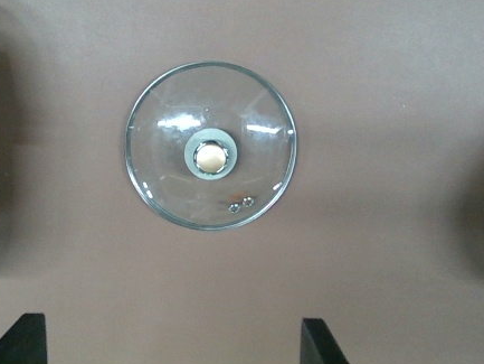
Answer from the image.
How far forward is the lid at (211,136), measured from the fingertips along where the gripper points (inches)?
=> ~16.5 inches
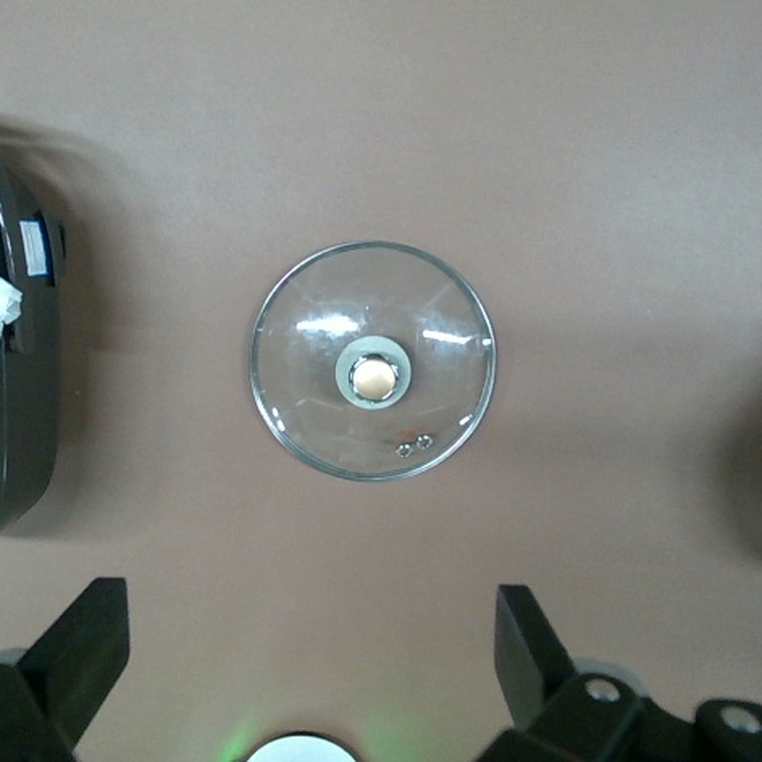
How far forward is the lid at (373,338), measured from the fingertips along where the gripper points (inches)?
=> ~17.3 inches
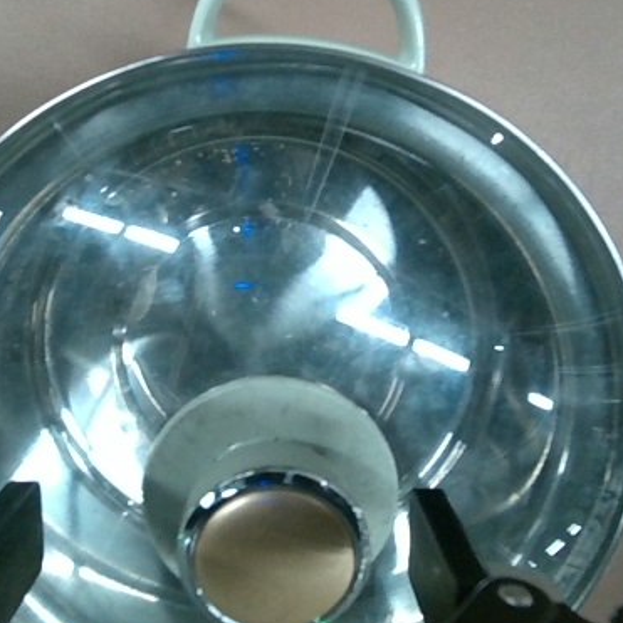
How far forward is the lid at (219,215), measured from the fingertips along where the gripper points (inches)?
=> ~3.9 inches
